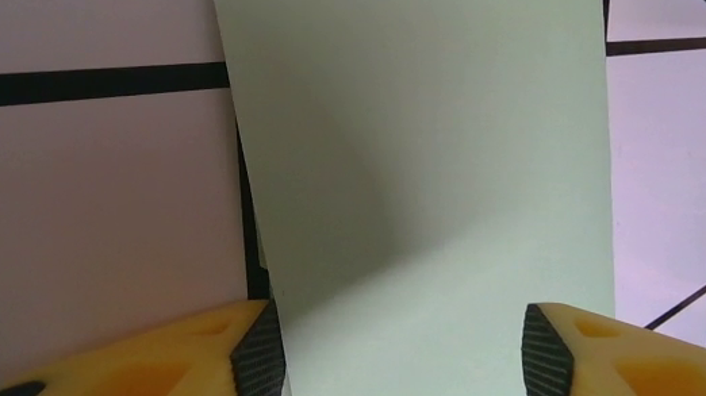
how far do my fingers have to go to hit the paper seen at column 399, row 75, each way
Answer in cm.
left 0.1 centimetres, up 3.6 centimetres and forward 2.8 centimetres

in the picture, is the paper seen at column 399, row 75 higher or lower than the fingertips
higher

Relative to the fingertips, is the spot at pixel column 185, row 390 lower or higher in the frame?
lower

